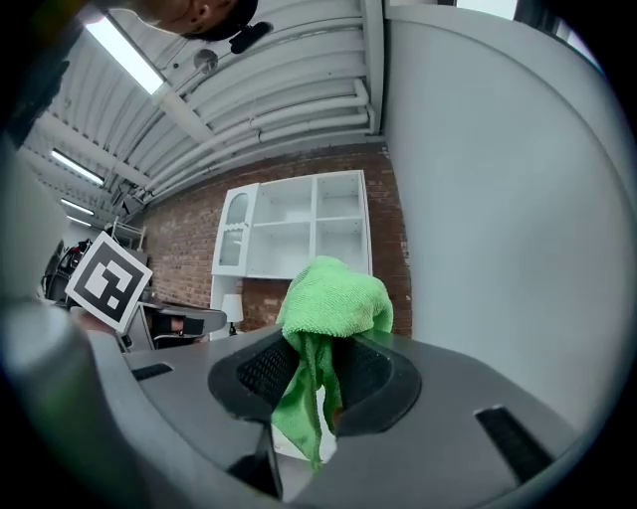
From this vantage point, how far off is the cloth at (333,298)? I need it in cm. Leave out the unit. 8.8
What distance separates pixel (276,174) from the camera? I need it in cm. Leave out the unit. 137.4
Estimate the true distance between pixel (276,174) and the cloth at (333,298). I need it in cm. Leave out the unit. 157.6
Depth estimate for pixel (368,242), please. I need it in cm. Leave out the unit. 74.4
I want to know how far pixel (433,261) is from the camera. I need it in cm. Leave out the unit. 66.2
